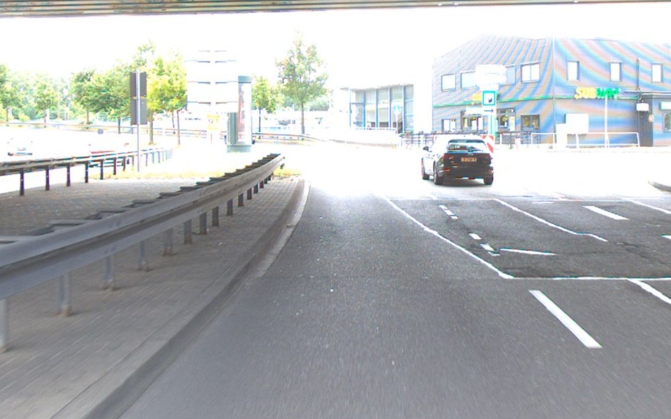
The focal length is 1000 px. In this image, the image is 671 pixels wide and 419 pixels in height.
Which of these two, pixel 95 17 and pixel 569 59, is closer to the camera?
pixel 95 17

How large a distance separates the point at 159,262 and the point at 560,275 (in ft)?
15.1

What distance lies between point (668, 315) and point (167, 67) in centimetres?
7171

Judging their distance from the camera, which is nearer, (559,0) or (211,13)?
(559,0)

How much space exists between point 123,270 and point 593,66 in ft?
203

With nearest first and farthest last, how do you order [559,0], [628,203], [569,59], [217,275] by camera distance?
[217,275] → [628,203] → [559,0] → [569,59]

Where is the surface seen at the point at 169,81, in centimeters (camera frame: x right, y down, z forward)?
(-1275, -940, 7788)

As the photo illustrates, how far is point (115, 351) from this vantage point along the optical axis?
680 cm

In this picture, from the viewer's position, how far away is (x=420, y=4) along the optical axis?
29.1 metres

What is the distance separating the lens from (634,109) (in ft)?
229

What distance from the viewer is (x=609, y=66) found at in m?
68.9

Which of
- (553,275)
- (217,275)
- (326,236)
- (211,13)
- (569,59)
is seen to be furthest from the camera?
(569,59)

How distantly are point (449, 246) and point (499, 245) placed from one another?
74 cm

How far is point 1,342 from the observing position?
284 inches

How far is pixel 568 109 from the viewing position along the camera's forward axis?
67740mm

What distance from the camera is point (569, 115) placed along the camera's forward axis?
67.7 m

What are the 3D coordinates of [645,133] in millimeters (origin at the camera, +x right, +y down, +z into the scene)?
(22087, -5154, 70102)

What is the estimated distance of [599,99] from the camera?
226ft

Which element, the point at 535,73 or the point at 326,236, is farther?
the point at 535,73

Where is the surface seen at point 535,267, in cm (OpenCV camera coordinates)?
(246, 69, 1230)

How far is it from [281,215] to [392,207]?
473 centimetres

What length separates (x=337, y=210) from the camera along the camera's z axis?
2115 centimetres

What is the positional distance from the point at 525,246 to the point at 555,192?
12.1 metres
